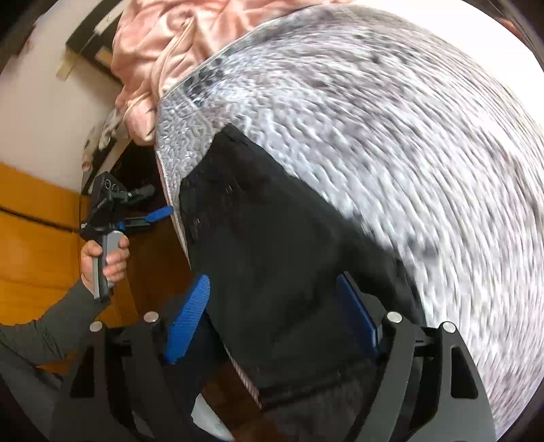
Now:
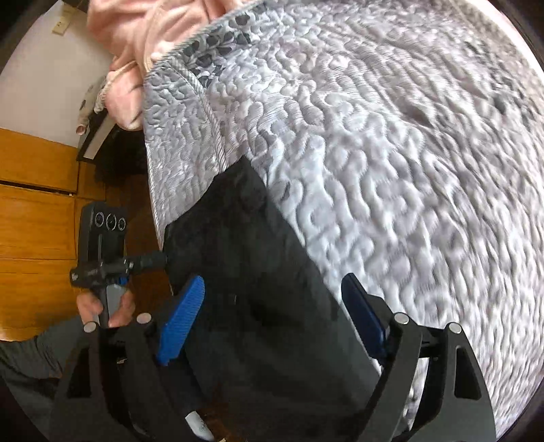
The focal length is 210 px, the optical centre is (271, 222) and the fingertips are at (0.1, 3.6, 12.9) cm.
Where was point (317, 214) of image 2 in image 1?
[274, 143]
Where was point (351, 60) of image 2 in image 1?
[281, 71]
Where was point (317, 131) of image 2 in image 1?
[266, 107]
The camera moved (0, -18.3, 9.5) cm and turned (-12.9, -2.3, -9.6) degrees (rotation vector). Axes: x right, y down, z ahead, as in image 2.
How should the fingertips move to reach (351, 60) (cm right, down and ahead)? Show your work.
In image 1: (281, 71)
Lens distortion: too large to triangulate
Depth by eye: about 16.8 cm
Right of the camera: about 8.9 cm
Down from the camera: about -18.0 cm
From the fingertips = (right, down, depth) - fingertips = (8.9, -18.0, 16.8) - (0.1, 3.6, 12.9) = (8.8, -21.6, 3.9) cm
Between the fingers? no
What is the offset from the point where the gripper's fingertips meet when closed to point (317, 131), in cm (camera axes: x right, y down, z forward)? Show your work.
In image 1: (266, 107)
Lens distortion: too large to triangulate
Depth by eye: about 18.3 cm
Right of the camera: about 4.3 cm
Down from the camera: about -8.6 cm
From the fingertips = (right, down, depth) - fingertips = (4.3, -8.6, 18.3) - (0.1, 3.6, 12.9) = (4.2, -12.2, 5.4) cm
Between the fingers? no
